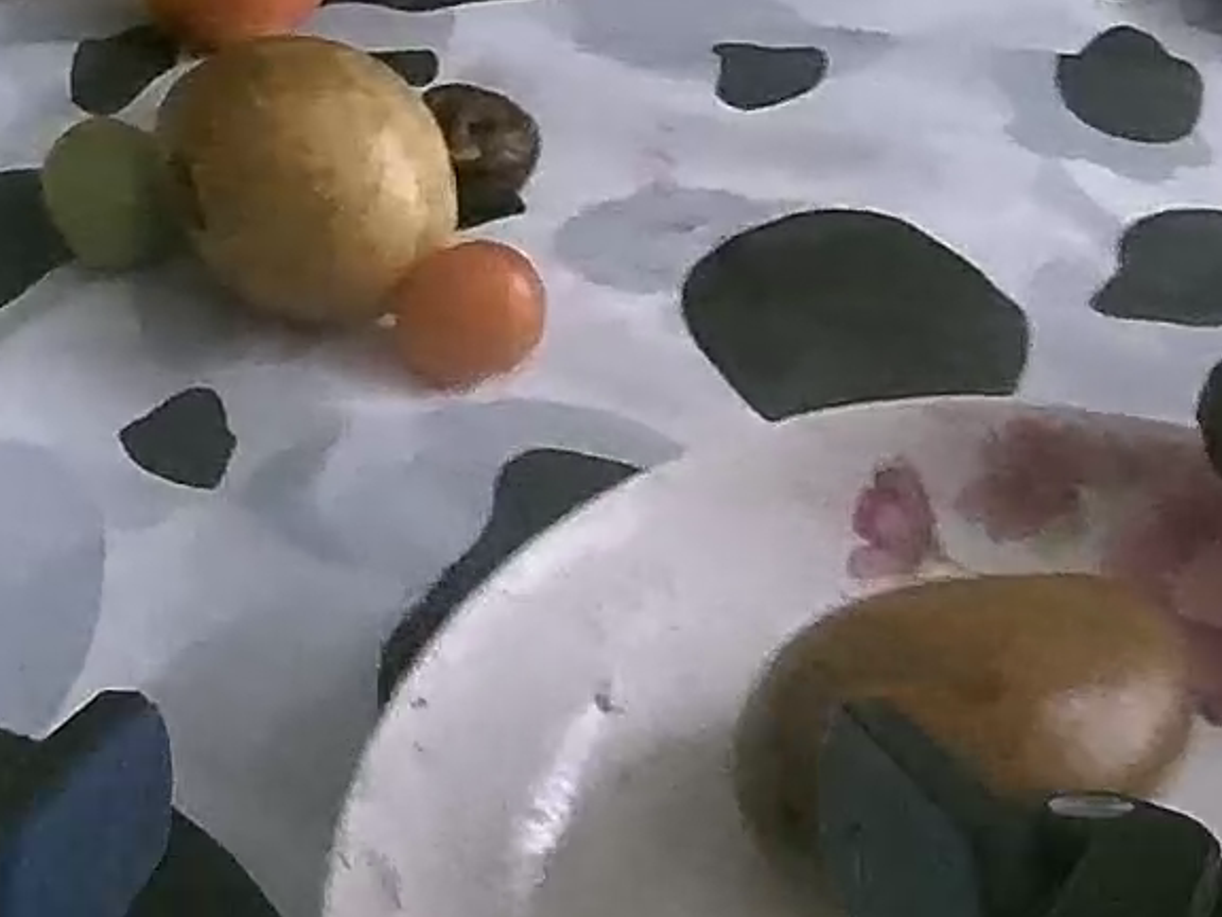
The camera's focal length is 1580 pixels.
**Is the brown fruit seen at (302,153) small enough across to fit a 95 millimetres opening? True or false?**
True

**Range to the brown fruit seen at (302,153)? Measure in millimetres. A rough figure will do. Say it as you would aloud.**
Two hundred eighty-eight millimetres

